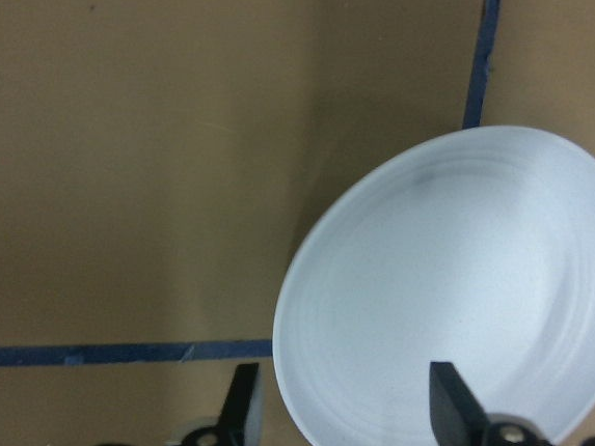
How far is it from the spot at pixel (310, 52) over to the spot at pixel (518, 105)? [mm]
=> roughly 118 mm
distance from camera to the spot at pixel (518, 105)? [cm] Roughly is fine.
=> roughly 25 cm
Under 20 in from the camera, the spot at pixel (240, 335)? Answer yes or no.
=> yes
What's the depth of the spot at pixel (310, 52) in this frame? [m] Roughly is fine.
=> roughly 0.22 m
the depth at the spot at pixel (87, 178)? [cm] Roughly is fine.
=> roughly 21 cm
